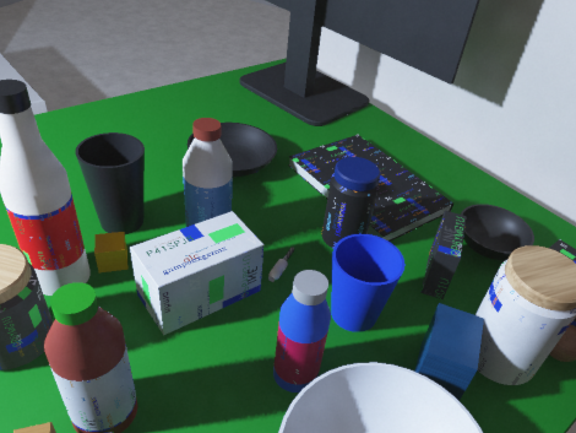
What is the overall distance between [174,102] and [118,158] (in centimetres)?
31.1

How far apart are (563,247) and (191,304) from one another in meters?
0.444

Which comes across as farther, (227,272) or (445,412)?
(227,272)

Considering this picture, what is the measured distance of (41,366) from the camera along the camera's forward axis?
50.8 cm

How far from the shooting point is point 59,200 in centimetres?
51.1

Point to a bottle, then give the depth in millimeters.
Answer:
(37, 191), 491 millimeters

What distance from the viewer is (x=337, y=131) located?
2.996 feet

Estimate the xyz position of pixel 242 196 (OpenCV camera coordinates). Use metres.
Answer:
(-0.066, -0.028, 0.743)

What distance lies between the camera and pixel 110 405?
42.9 centimetres

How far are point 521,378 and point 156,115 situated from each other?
0.691 m

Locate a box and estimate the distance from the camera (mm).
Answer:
[444,254], 579 mm

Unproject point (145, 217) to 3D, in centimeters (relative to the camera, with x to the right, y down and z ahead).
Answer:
(-18.8, 0.2, 69.0)

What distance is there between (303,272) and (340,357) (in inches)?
5.81

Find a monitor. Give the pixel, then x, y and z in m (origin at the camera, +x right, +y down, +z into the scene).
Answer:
(359, 4), at (0.117, -0.344, 0.839)

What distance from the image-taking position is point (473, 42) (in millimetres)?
873

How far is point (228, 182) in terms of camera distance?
23.79 inches

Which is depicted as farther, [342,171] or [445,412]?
[342,171]

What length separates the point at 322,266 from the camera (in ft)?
2.124

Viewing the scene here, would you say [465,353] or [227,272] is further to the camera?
[227,272]

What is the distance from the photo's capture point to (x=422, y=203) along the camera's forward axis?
743 millimetres
